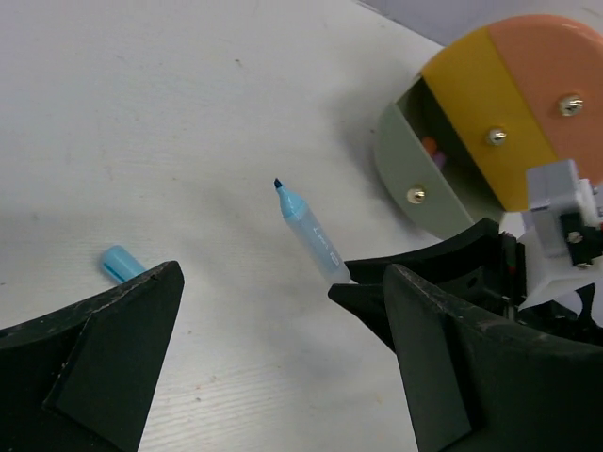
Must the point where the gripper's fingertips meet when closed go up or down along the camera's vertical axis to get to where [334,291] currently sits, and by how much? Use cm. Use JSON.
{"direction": "down", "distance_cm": 3.2}

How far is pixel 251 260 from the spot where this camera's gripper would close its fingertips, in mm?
220

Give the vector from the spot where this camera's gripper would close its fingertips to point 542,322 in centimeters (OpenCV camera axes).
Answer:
(16.5, 4.3, 8.6)

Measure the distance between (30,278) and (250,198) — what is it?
0.649ft

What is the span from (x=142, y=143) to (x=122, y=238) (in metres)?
0.09

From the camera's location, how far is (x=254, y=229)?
375 millimetres

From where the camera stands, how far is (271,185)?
39.9 cm

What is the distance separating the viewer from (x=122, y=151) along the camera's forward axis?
31.9 cm

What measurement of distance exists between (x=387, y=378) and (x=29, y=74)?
18.03 inches

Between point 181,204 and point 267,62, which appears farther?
point 267,62

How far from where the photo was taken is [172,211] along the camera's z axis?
332 millimetres

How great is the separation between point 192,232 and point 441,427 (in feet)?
0.93

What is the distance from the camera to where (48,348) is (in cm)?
7.1

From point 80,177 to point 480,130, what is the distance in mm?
424

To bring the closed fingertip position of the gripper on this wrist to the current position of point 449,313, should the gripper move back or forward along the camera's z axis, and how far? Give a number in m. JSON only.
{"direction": "back", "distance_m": 0.058}

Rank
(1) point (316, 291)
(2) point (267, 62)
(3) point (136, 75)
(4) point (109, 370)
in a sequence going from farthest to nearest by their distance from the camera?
1. (2) point (267, 62)
2. (1) point (316, 291)
3. (3) point (136, 75)
4. (4) point (109, 370)

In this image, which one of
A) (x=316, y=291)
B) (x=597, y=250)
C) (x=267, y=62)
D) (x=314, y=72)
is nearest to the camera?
(x=597, y=250)

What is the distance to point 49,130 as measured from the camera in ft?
0.95

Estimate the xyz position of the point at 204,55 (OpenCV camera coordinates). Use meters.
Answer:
(-0.095, -0.185, 0.389)

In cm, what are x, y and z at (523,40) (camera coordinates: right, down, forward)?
(22.7, -18.8, 36.3)

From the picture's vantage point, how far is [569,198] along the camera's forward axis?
186mm

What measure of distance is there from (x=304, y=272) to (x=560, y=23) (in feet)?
1.12

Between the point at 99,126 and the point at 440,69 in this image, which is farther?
the point at 440,69

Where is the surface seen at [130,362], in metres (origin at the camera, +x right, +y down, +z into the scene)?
(-0.047, 0.038, 0.106)

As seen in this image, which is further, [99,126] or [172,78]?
[172,78]

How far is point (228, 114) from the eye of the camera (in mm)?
388

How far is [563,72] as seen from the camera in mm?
359
